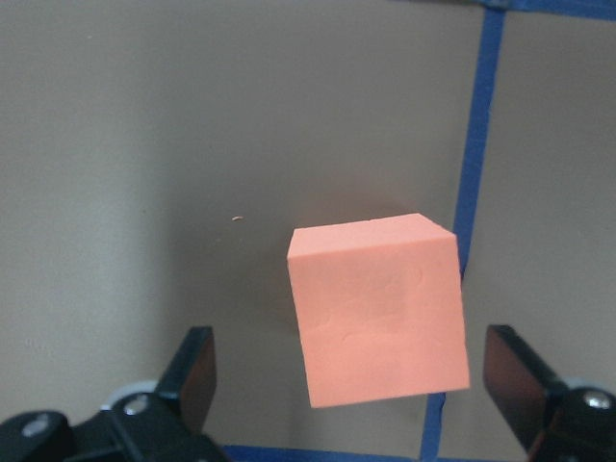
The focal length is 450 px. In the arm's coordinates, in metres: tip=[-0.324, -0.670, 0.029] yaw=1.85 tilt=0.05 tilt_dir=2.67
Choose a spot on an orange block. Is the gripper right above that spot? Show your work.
Orange block: pixel (375, 283)
Where the gripper would land: (348, 338)
Error right in the image ~ 0.004 m
Error up in the image ~ 0.030 m
Image right, in the arm's axes = (cos(yaw), sin(yaw)) = (cos(1.85), sin(1.85)) = (-0.276, 0.961)
Image up, in the arm's axes = (-sin(yaw), cos(yaw)) = (-0.961, -0.276)
Move = error right * image right + error up * image up = 0.004 * (-0.276, 0.961) + 0.030 * (-0.961, -0.276) = (-0.030, -0.004) m
Target = tip + move = (-0.324, -0.670) + (-0.030, -0.004) = (-0.354, -0.674) m
Length of the move = sqrt((-0.030)**2 + (-0.004)**2) = 0.030 m
Lined up (within 0.02 m)? 0.030 >= 0.02, so no
